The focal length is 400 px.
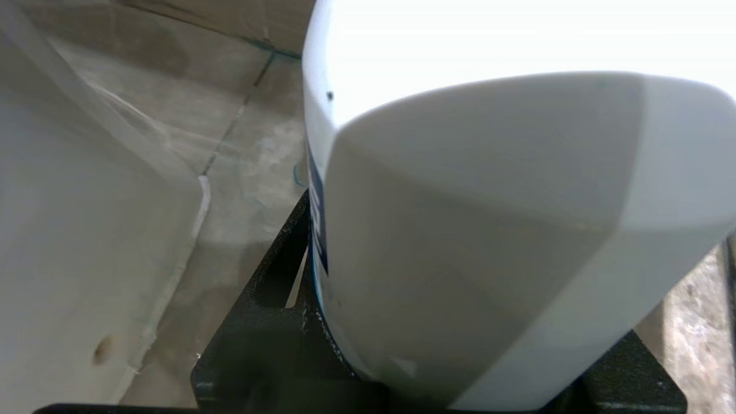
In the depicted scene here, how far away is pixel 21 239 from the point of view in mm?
162

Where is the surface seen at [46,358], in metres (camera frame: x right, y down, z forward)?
(-0.146, 0.069, 0.184)

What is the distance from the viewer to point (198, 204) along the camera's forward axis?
0.959 ft

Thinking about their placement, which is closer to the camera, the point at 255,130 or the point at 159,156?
the point at 159,156

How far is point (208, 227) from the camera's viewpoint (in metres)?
0.30

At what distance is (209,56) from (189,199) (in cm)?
14.7

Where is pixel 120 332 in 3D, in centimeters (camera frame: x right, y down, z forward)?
(-14.2, 7.2, 23.4)

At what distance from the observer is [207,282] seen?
28.7cm

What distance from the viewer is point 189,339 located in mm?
272

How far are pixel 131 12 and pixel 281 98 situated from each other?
0.16 metres

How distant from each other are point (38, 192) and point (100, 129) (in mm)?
48

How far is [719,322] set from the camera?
0.24 meters

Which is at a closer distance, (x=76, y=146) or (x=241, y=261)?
(x=76, y=146)

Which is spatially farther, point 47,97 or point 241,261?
point 241,261

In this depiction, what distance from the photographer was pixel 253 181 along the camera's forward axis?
12.27 inches

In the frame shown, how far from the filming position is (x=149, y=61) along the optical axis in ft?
1.14

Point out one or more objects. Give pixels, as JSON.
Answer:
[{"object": "white bottle", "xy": [509, 207]}]
